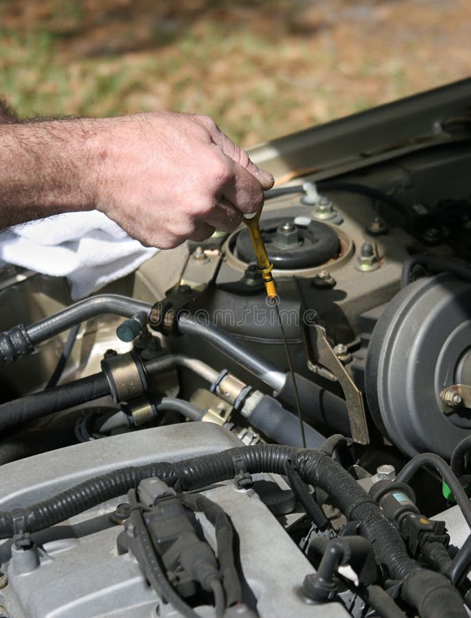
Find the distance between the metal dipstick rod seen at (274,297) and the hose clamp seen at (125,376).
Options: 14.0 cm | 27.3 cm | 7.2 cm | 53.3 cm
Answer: 14.0 cm
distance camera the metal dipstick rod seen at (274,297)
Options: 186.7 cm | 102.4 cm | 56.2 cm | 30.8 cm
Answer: 102.4 cm
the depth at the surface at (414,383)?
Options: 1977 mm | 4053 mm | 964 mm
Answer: 964 mm
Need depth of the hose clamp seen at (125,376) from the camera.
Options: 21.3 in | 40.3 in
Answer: 40.3 in
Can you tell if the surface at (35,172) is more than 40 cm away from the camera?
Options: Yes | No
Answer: Yes
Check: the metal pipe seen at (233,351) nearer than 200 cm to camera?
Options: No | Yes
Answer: Yes
